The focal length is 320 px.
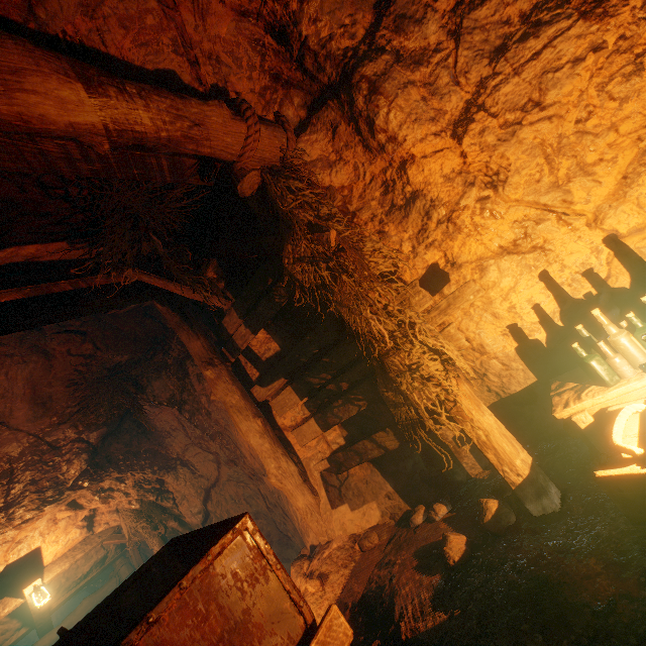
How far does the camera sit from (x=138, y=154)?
2574 mm

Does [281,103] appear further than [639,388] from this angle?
Yes

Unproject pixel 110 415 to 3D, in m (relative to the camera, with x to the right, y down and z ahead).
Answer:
(-3.91, 1.70, 5.94)

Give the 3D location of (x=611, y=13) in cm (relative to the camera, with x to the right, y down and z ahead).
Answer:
(175, -188, 196)

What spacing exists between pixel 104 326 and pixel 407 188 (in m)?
4.91

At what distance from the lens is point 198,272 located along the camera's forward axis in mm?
3660

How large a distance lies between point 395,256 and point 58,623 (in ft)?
67.3

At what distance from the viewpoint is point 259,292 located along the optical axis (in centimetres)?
392

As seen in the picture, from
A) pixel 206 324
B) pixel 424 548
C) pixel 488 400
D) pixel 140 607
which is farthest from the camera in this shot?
pixel 206 324

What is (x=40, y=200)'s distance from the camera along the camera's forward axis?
2777 mm

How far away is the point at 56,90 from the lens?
1538 millimetres

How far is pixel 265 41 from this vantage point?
8.38 ft

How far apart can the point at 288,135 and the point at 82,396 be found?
5.04 m

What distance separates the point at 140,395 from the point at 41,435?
1.47 metres

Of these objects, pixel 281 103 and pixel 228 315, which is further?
pixel 228 315

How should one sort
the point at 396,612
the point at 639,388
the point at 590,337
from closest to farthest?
the point at 639,388 → the point at 590,337 → the point at 396,612

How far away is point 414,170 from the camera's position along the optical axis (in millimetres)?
2637

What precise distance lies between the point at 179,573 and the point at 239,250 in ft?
9.52

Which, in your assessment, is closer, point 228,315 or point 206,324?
point 228,315

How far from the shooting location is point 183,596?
152 centimetres

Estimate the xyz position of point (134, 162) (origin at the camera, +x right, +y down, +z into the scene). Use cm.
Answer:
(-152, -130, 260)

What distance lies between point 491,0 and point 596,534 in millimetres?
3645

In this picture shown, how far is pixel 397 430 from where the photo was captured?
11.2 feet
